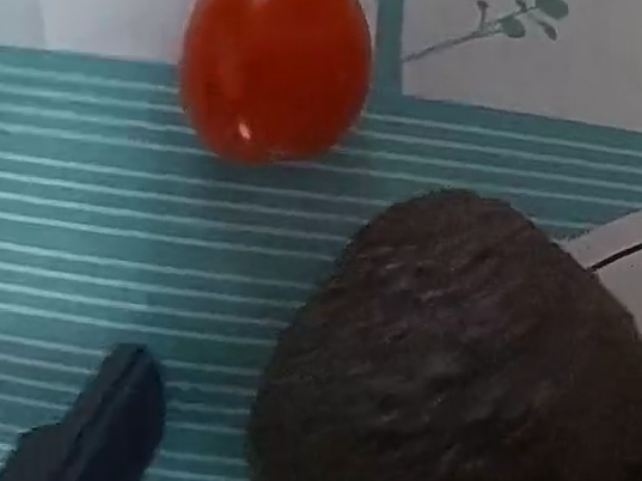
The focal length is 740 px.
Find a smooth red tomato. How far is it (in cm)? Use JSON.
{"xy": [273, 68], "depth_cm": 11.5}
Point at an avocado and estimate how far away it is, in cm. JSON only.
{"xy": [465, 430], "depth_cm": 8.2}
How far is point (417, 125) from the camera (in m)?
0.14
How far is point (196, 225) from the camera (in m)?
0.13
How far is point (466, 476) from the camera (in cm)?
8.1
